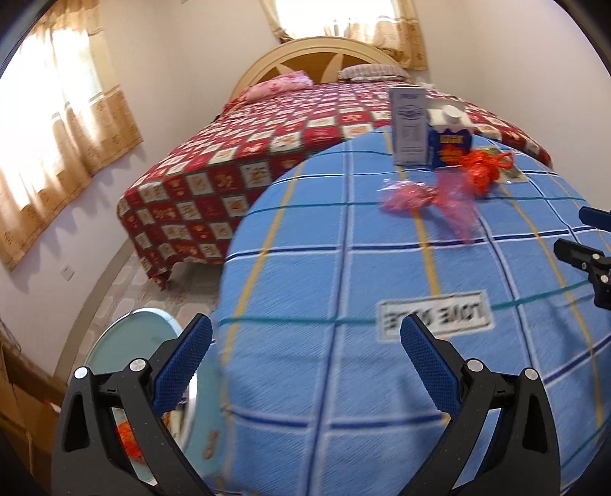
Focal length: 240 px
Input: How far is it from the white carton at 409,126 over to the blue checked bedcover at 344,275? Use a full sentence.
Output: The white carton at 409,126 and the blue checked bedcover at 344,275 sit about 25.6cm from each other.
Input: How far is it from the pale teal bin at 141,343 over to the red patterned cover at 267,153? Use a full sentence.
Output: The pale teal bin at 141,343 and the red patterned cover at 267,153 sit about 52.6cm from each other.
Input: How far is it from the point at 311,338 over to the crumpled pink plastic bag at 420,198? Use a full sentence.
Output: The point at 311,338 and the crumpled pink plastic bag at 420,198 sit about 18.3cm from each other.
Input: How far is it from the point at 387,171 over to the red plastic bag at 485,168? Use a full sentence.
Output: The point at 387,171 and the red plastic bag at 485,168 sit about 15.1cm from each other.
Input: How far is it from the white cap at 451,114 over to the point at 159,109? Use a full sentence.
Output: The white cap at 451,114 and the point at 159,109 sit about 256.9cm from each other.
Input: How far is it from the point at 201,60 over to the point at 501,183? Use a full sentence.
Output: The point at 201,60 and the point at 501,183 sit about 292.3cm from each other.
